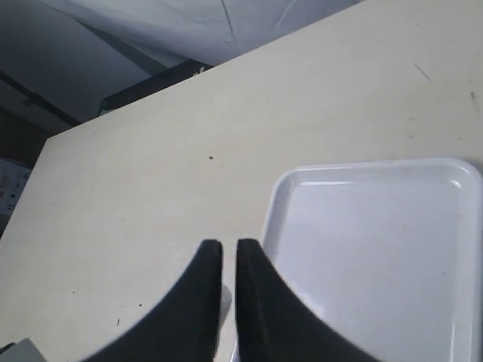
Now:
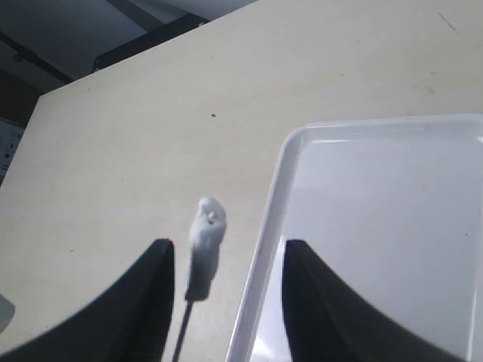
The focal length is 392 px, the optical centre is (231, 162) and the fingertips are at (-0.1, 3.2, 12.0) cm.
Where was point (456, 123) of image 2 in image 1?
[432, 167]
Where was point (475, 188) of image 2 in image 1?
[451, 229]
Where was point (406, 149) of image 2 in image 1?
[389, 191]
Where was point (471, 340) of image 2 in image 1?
out of view
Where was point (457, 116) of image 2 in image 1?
[432, 160]
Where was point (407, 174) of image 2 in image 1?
[390, 215]
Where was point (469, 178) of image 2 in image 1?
[445, 219]
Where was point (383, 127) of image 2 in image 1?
[367, 170]
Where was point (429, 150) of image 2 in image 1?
[409, 192]
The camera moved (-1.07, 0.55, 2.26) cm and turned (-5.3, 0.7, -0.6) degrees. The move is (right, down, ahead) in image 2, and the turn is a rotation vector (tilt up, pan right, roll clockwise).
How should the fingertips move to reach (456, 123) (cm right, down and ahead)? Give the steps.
In image 1: (432, 167)
Lens distortion: small
Without the rotation = (432, 167) rotated by (5.3, -0.7, 0.6) degrees = (427, 133)
Parallax in x = 427 - 456 = -29 px
Pixels from centre = 427 - 231 = 196 px
Depth = (focal length * move right - pixels from centre * move ahead) / parallax = (392 * (-1.07) - 196 * 2.26) / (-29) = (-419.44 - 442.96) / (-29) = -862.4 / (-29) = 29.7 cm
Right of the camera ≈ 16.9 cm
Down from the camera ≈ -3.0 cm
Offset = (right, down, depth) - fingertips = (16.9, -3.0, 29.7) - (-0.1, 3.2, 12.0) = (17.0, -6.2, 17.7) cm
Would closing now pinch that exact spot? no
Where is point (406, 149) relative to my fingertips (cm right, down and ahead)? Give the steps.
In image 1: (389, 191)
Lens distortion: small
Without the rotation = (389, 191) rotated by (5.3, -0.7, 0.6) degrees = (383, 156)
Parallax in x = 383 - 406 = -23 px
Pixels from centre = 383 - 231 = 152 px
Depth = (focal length * move right - pixels from centre * move ahead) / parallax = (392 * (-1.07) - 152 * 2.26) / (-23) = (-419.44 - 343.52) / (-23) = -762.96 / (-23) = 33.2 cm
Right of the camera = (x - centre x) * depth / focal length = (406 - 231) * 33.2 / 392 = 14.8 cm
Down from the camera = (y - centre y) * depth / focal length = (149 - 162) * 33.2 / 392 = -1.1 cm
Offset = (right, down, depth) - fingertips = (14.8, -1.1, 33.2) - (-0.1, 3.2, 12.0) = (14.9, -4.3, 21.2) cm
Would closing now pinch that exact spot? no
